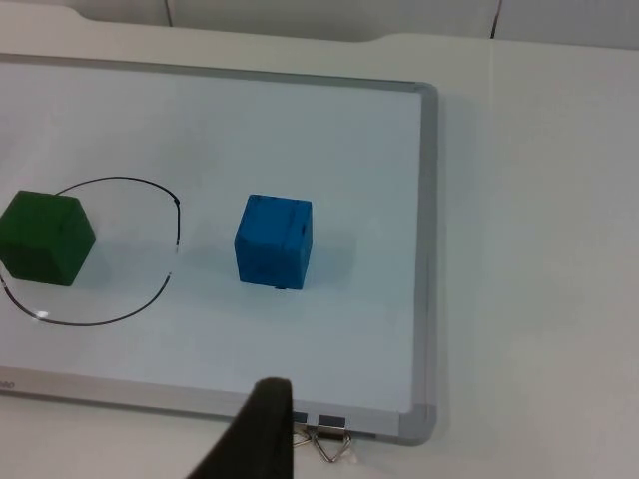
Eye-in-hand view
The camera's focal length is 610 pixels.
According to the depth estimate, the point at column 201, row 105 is 61.6 centimetres from the camera.
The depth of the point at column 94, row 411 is 41.0 centimetres.
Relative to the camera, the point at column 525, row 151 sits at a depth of 57.6 centimetres.
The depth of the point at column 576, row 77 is 65.3 centimetres.
